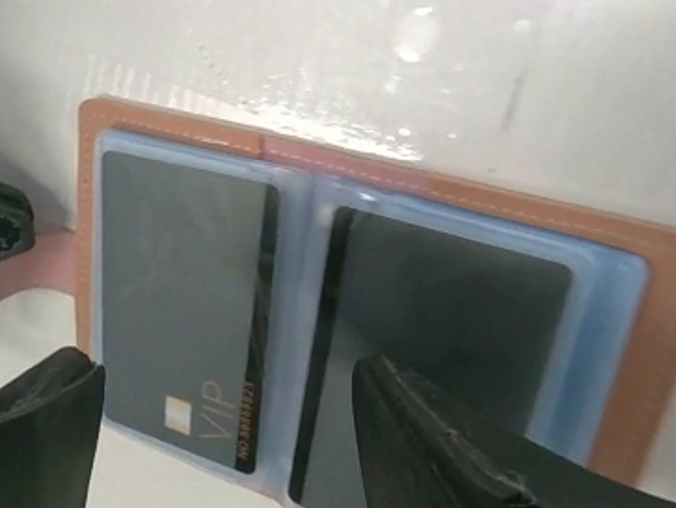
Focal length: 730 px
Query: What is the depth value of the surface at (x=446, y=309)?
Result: 170 mm
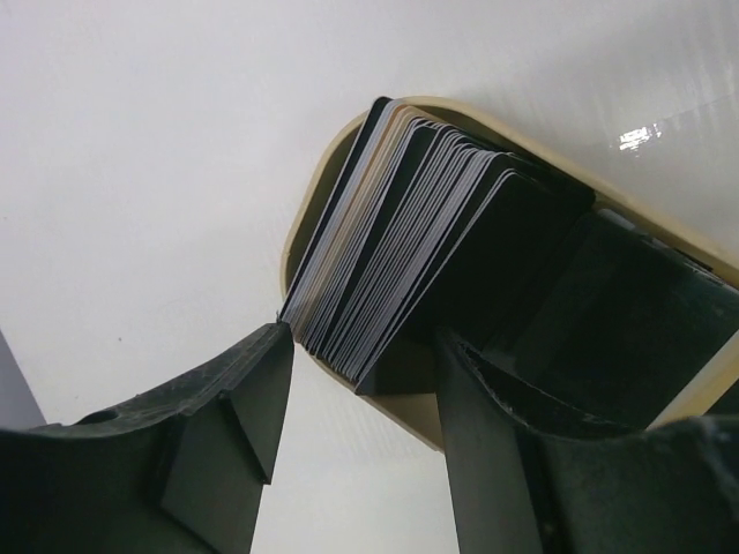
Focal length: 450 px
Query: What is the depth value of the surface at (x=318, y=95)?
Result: 183 mm
